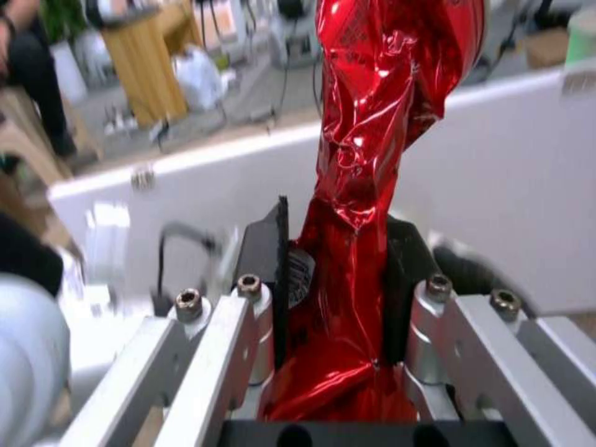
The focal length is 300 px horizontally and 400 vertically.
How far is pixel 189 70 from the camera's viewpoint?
190.6cm

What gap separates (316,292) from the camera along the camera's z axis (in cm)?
11.1

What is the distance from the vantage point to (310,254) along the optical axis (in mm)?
113

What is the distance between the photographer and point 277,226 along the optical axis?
11.3 cm
